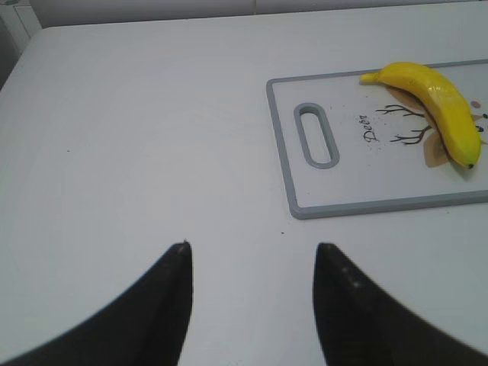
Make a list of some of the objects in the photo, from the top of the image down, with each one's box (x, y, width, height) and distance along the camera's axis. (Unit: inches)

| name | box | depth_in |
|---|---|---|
| white cutting board | [268, 60, 220, 159] | 16.5 |
| yellow banana | [361, 63, 120, 106] | 16.7 |

